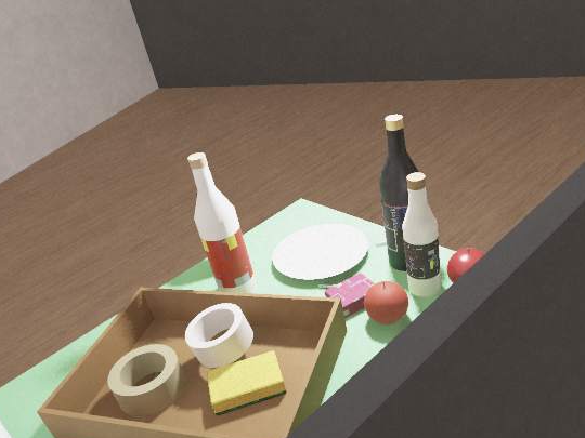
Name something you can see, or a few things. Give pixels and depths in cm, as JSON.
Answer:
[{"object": "box", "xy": [351, 293], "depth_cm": 101.9}, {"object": "sponge", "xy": [245, 383], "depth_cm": 87.0}, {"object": "bottle", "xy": [420, 240], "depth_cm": 95.0}, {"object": "plate", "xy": [320, 251], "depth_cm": 119.9}]

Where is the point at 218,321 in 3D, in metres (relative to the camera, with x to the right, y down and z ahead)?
(-0.129, 0.180, 0.981)

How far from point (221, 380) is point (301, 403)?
0.17 metres

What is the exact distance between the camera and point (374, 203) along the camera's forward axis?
8.889ft

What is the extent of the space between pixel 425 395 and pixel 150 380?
0.80 metres

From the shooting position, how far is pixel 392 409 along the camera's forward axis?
0.23 meters

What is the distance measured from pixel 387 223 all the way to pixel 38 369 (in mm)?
704

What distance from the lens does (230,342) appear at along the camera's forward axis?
0.90 metres

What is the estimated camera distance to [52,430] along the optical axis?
87.0 cm

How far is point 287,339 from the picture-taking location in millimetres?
984

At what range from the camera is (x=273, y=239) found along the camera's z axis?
4.214 feet

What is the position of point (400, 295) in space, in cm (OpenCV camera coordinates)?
(18.2, 13.0, 93.6)

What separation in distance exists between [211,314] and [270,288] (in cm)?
18.5

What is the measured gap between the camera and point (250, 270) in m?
1.10

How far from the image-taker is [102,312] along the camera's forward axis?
2381mm
